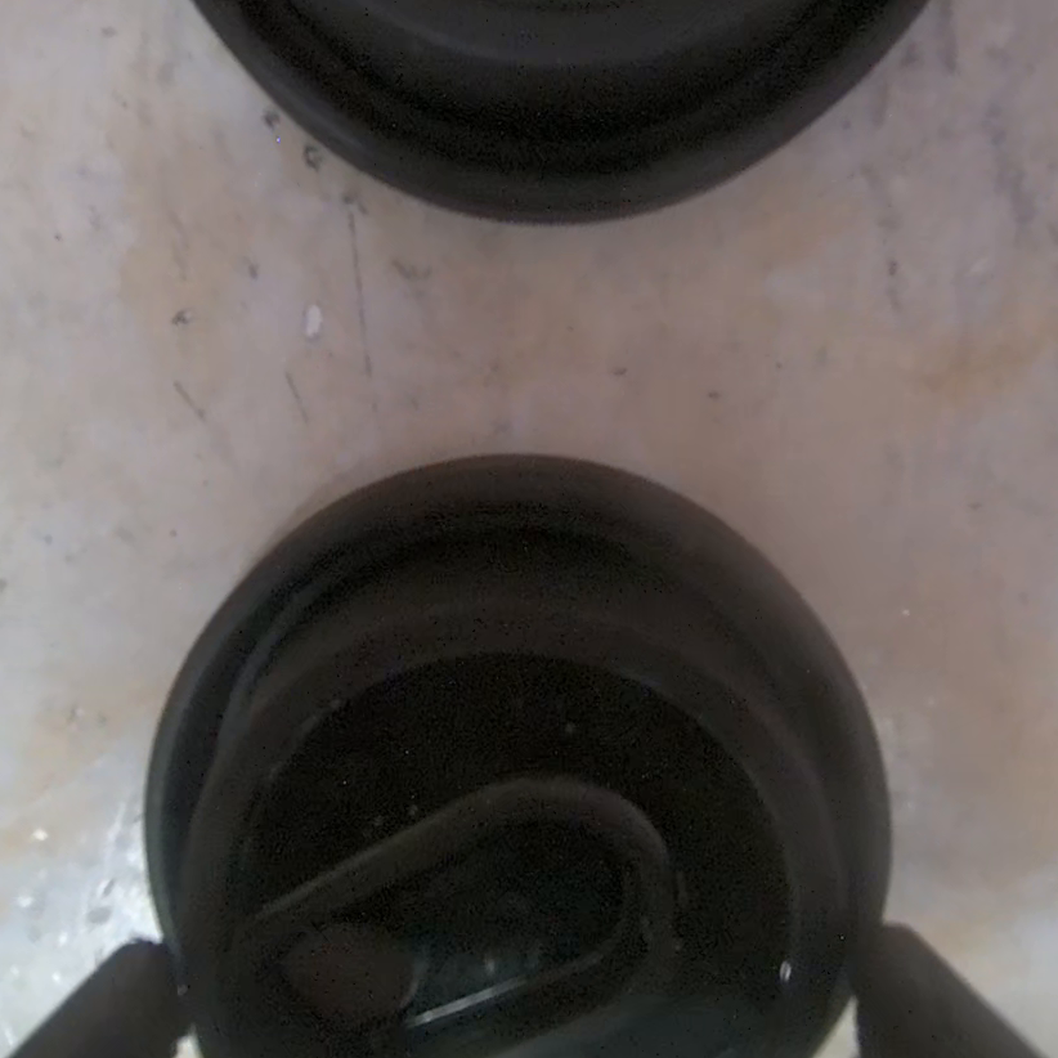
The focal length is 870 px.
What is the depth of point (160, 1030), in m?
0.09
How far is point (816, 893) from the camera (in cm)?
9.2
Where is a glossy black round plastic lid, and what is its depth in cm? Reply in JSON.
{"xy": [536, 958], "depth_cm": 9.6}
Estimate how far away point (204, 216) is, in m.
0.10
